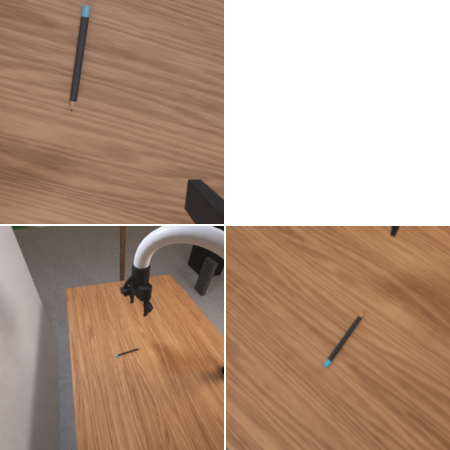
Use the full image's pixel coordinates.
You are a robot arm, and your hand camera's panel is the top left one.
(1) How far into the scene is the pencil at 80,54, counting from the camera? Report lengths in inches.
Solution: 13.9 in
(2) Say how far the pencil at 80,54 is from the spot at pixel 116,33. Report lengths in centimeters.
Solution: 5.8 cm
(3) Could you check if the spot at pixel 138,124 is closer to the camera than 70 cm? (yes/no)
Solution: Yes
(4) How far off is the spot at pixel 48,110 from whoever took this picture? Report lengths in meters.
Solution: 0.378 m
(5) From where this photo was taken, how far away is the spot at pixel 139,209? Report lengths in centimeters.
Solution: 43.8 cm
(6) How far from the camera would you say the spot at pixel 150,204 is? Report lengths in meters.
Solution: 0.438 m
